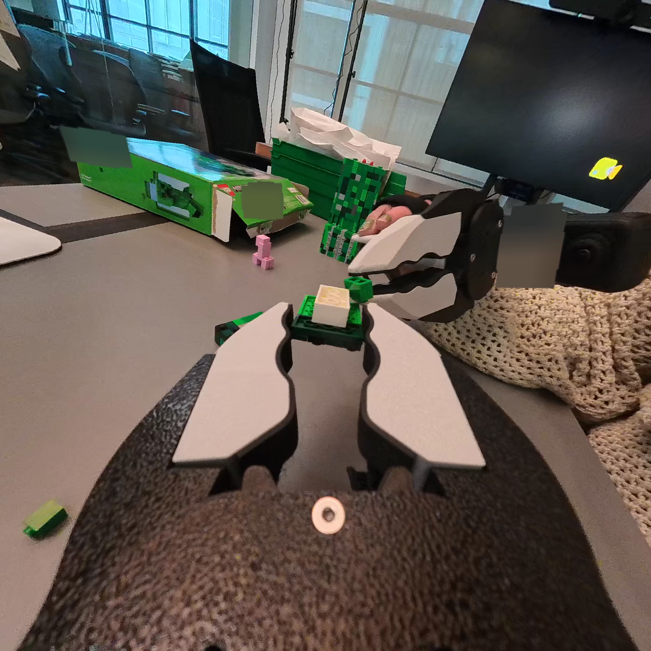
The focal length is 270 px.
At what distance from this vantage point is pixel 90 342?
202mm

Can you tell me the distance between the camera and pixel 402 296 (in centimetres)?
16.6

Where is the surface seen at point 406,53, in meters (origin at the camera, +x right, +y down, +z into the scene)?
(0.947, -3.181, 3.197)

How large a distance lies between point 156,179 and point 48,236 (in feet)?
0.528

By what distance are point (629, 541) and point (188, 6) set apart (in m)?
5.660

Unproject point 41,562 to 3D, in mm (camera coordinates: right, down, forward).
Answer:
(-114, 95, 109)

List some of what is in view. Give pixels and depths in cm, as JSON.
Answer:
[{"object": "green lego box", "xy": [183, 186], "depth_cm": 38.5}, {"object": "white brick", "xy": [331, 304], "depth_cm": 12.2}, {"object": "small green brick", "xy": [357, 286], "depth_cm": 14.2}, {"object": "dark monitor", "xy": [546, 105], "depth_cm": 206.6}, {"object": "built green model", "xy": [352, 204], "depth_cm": 42.8}, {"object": "grey table", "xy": [141, 317], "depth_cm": 23.8}]

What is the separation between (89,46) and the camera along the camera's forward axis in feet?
8.422

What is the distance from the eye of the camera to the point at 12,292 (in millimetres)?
224

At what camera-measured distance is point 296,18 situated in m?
3.363

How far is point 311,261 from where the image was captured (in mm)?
431

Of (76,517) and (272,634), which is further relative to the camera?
(76,517)

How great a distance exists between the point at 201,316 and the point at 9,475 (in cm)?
15.6

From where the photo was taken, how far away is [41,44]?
7.720 ft

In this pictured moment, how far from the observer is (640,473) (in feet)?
0.693

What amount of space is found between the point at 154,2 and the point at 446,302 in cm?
582.9

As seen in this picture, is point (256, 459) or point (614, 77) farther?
point (614, 77)

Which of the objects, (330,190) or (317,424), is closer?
(317,424)
